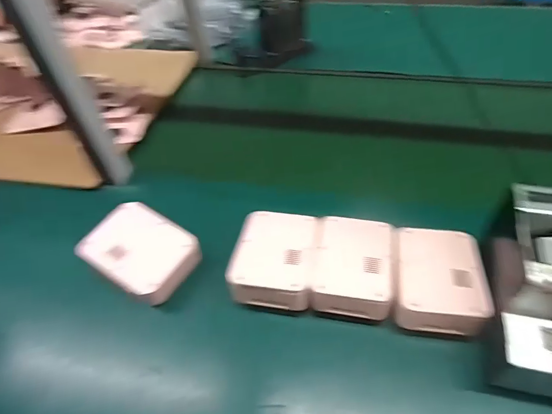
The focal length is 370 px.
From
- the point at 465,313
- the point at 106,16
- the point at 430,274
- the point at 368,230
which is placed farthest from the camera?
the point at 106,16

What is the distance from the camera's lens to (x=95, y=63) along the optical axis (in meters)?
0.858

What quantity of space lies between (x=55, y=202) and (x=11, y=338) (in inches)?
8.55

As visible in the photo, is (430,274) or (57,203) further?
(57,203)

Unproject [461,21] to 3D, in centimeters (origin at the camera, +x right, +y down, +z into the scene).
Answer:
(55.4, -55.2, 107.6)

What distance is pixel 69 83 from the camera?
1.749ft

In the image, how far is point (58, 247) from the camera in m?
0.644

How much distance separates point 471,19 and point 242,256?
103.8 cm

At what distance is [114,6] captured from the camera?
3.945 feet

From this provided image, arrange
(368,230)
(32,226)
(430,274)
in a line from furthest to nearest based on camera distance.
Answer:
(32,226)
(368,230)
(430,274)

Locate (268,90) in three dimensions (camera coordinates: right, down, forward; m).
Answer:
(-0.017, -0.282, 0.906)

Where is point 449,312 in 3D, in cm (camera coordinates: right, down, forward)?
(19.2, 11.6, 40.0)

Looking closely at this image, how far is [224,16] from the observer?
0.997m

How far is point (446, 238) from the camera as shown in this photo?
1.537ft

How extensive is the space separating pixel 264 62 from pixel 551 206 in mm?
710

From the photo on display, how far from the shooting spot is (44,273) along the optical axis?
62.4cm

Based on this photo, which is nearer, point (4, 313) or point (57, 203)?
point (4, 313)

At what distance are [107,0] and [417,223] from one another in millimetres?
1164

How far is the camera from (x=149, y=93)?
0.841 metres

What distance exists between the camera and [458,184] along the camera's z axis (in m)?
0.547

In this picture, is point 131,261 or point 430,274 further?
point 131,261

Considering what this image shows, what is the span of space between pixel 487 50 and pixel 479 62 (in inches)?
1.47

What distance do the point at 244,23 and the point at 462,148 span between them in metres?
0.687
